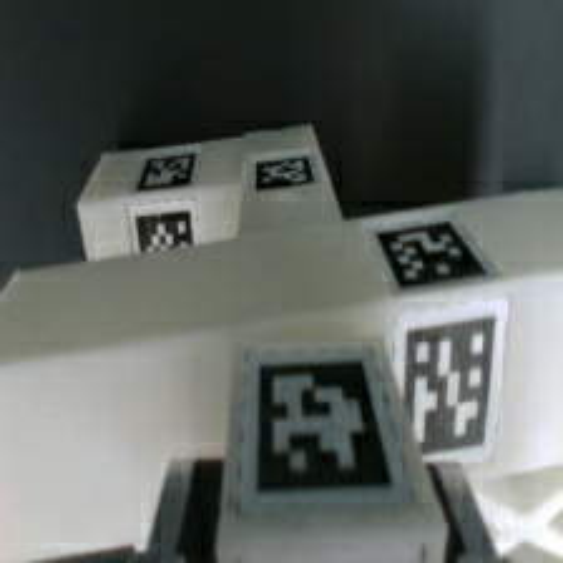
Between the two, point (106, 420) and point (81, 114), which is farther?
point (81, 114)

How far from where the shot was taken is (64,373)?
86mm

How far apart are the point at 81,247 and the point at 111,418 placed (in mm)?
112

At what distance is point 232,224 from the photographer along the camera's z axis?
0.147 meters

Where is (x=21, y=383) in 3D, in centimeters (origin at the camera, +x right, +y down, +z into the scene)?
(-5.7, 1.3, 8.5)

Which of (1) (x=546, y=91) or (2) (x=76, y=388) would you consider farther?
(1) (x=546, y=91)

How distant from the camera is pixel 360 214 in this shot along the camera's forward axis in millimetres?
186

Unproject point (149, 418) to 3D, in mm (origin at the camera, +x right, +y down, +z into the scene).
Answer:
(-31, 18, 91)

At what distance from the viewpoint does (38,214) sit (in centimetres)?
17.9

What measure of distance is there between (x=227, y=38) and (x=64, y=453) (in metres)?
0.111

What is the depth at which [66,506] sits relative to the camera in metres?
0.094

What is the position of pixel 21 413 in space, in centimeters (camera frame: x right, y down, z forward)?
(-5.8, 1.7, 8.7)

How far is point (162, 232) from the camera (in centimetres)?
14.5

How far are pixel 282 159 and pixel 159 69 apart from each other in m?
0.064

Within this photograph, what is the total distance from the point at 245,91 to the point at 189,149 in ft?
0.090

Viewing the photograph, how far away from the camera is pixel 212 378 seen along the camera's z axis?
0.090m

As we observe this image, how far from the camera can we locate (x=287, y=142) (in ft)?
0.517

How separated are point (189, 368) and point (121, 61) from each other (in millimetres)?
109

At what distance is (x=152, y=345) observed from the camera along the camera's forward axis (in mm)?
87

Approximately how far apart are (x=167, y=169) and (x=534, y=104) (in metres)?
0.159
